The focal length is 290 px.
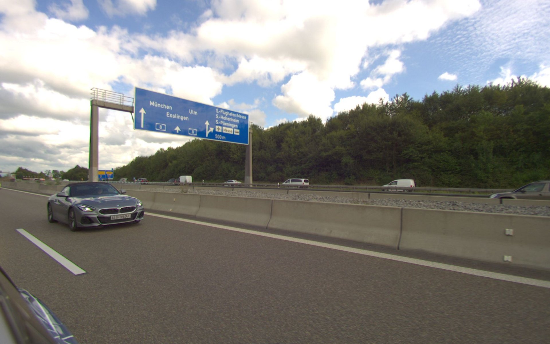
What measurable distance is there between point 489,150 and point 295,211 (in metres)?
42.7

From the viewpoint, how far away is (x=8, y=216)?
1140 cm

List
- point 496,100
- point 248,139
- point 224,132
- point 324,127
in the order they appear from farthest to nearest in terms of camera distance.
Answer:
point 324,127 > point 496,100 > point 248,139 > point 224,132

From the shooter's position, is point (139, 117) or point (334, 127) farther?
point (334, 127)

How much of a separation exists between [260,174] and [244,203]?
58.6 metres

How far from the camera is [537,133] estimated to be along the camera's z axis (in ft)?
127

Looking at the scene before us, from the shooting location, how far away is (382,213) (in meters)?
5.99

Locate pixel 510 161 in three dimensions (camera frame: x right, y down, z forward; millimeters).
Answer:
(32742, -1292, 39008)

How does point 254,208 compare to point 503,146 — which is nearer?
point 254,208

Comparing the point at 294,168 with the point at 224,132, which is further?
the point at 294,168

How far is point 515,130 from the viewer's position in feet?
135

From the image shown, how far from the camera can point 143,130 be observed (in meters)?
27.7

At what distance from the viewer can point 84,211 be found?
995cm

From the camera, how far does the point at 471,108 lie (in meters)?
48.0

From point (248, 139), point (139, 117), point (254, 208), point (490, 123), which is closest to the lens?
point (254, 208)

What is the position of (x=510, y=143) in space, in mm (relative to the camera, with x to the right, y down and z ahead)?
(32964, -3657, 39251)

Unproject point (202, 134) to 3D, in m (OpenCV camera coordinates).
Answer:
(-7.78, -4.06, 32.81)

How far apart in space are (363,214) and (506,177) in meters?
42.6

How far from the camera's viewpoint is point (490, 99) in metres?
46.9

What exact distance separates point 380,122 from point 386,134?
3.08 m

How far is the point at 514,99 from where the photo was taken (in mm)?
45143

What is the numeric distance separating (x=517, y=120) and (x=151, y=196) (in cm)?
4882

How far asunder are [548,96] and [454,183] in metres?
17.6
